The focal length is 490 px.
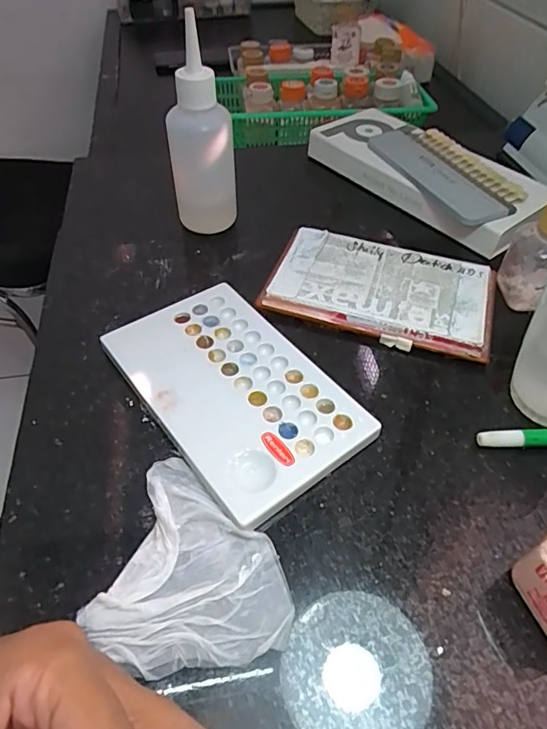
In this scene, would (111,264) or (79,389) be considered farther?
(111,264)

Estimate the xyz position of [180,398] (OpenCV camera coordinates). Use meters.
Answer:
(-0.053, 0.019, 0.276)

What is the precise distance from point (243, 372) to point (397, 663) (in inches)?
6.38

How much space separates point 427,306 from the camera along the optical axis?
323 mm

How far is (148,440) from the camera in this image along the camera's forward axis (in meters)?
0.269

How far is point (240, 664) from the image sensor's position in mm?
199

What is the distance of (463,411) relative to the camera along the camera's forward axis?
0.283m

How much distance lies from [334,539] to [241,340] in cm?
13.2

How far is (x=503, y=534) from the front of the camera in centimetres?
23.6

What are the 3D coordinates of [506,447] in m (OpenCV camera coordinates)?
(0.126, 0.045, 0.266)

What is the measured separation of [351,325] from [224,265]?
11.3cm

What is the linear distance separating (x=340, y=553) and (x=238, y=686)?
0.228ft

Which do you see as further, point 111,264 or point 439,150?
point 439,150

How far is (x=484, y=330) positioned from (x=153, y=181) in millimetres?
301

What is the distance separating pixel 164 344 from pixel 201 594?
14.5 cm

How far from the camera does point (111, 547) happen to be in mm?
229

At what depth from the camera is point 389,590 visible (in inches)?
8.59

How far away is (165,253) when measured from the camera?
37.6 centimetres

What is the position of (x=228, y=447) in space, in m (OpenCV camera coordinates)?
(-0.023, 0.043, 0.256)

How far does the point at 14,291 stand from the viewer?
0.911 metres

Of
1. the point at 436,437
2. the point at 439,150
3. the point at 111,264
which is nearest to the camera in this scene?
the point at 436,437

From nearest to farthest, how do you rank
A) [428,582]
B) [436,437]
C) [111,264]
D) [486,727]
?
[486,727]
[428,582]
[436,437]
[111,264]

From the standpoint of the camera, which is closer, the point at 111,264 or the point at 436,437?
the point at 436,437
